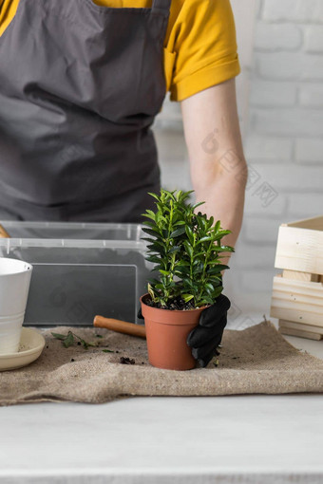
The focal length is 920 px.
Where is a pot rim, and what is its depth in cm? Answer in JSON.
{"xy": [171, 310], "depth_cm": 148.9}
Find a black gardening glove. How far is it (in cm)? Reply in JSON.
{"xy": [209, 331], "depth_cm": 149.2}
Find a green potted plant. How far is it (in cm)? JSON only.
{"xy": [179, 274], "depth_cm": 151.8}
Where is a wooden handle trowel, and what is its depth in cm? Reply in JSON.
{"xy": [120, 326], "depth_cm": 169.5}
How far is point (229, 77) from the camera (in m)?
2.089
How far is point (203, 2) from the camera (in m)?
2.027
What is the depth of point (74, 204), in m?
2.286
